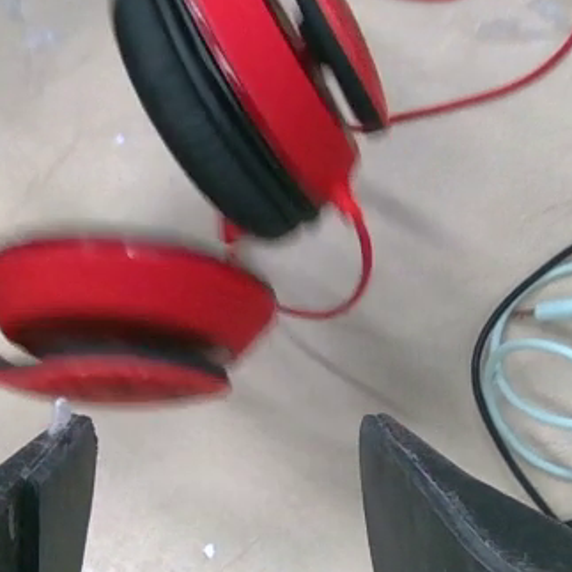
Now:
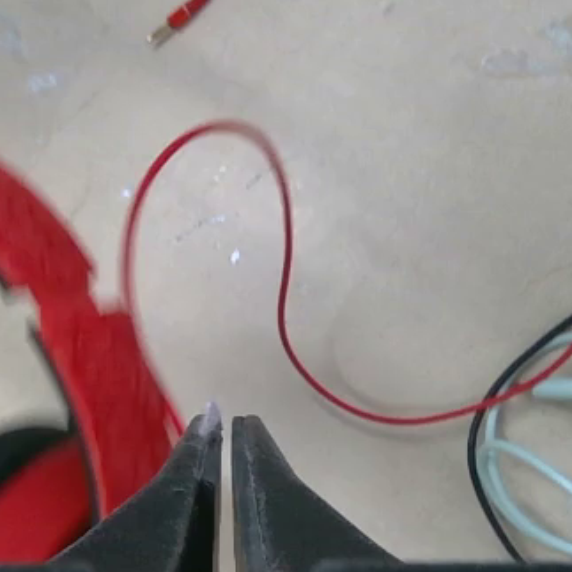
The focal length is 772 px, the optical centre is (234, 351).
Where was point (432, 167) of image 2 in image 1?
[430, 116]
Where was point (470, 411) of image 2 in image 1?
[469, 341]
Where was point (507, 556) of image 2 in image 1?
[511, 488]
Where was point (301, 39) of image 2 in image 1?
hidden
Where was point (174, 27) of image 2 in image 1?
out of view
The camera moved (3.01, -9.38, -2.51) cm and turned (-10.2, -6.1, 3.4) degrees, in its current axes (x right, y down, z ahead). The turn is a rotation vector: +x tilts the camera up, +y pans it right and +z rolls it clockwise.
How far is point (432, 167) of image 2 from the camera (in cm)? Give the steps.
Match in image 1: (430, 116)
Lens distortion: small
Corrected for the turn = (430, 116) rotated by (10.2, 6.1, -3.4) degrees = (519, -72)
Disparity in y = -72 - 167 = -239 px
Pixels from centre = -72 - 351 = -423 px
Depth = (focal length · move down - pixels from centre · move ahead) / disparity = (772 · (-9.38) - (-423) · (-2.51)) / (-239) = (-7241.36 - 1061.73) / (-239) = -8303.09 / (-239) = 34.7 cm
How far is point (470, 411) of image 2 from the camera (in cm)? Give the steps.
Match in image 1: (469, 341)
Lens distortion: small
Corrected for the turn = (469, 341) rotated by (10.2, 6.1, -3.4) degrees = (563, 181)
Disparity in y = 181 - 411 = -230 px
Pixels from centre = 181 - 351 = -170 px
Depth = (focal length · move down - pixels from centre · move ahead) / disparity = (772 · (-9.38) - (-170) · (-2.51)) / (-230) = (-7241.36 - 426.7) / (-230) = -7668.06 / (-230) = 33.3 cm
